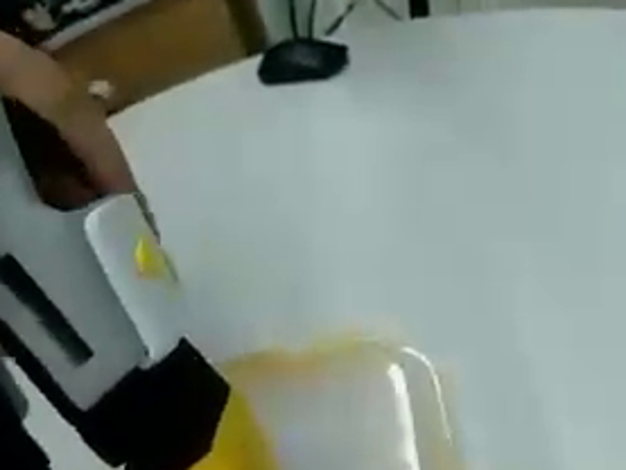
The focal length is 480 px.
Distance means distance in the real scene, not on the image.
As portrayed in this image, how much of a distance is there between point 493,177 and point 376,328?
14.1cm

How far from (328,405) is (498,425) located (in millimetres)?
82

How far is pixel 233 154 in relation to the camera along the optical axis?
1.368 ft

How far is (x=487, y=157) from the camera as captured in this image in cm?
32.5

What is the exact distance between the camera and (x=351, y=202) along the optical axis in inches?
12.74

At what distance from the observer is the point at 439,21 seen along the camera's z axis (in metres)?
0.544

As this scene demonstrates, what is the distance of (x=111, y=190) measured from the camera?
0.338 feet

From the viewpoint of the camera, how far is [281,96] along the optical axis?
1.567 feet

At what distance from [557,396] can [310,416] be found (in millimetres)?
119

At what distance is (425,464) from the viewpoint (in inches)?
7.32

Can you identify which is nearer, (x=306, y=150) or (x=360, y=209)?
(x=360, y=209)

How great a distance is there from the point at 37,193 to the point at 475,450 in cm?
19.1

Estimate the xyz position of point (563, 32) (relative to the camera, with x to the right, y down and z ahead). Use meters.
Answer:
(0.269, -0.256, 0.471)

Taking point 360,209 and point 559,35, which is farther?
point 559,35

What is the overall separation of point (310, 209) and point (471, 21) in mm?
369

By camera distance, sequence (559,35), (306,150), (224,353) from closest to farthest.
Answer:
(224,353) < (306,150) < (559,35)

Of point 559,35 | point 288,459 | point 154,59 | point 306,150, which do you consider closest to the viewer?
point 288,459

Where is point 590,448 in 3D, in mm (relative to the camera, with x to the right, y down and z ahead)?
(121, 88, 168)

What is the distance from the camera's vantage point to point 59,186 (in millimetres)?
96

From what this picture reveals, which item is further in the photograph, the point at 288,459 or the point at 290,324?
the point at 290,324

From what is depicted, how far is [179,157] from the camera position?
1.474 ft

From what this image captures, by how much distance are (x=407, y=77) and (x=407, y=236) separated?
219 millimetres

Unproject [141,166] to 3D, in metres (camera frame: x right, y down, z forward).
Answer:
(-0.173, -0.078, 0.466)
